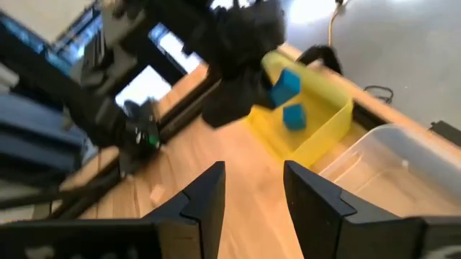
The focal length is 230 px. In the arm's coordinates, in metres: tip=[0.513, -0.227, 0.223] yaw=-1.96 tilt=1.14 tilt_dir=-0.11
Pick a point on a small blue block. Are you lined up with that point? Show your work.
Small blue block: pixel (295, 118)
Where the gripper would land if lowered straight down: below the image
Offset right in the image ≈ -0.014 m
Offset up in the image ≈ 0.187 m
Image right, in the arm's axes = (cos(yaw), sin(yaw)) = (cos(-1.96), sin(-1.96)) = (-0.379, -0.925)
Image up, in the arm's axes = (-sin(yaw), cos(yaw)) = (0.925, -0.379)
Move = offset right × image right + offset up × image up = -0.014 × (-0.379, -0.925) + 0.187 × (0.925, -0.379) = (0.178, -0.058) m
Goal = tip + move = (0.513, -0.227) + (0.178, -0.058) = (0.691, -0.285) m
Length of the move = √(0.178² + (-0.058)²) = 0.187 m
Lined up (within 0.02 m)? 0.187 ≥ 0.02, so no
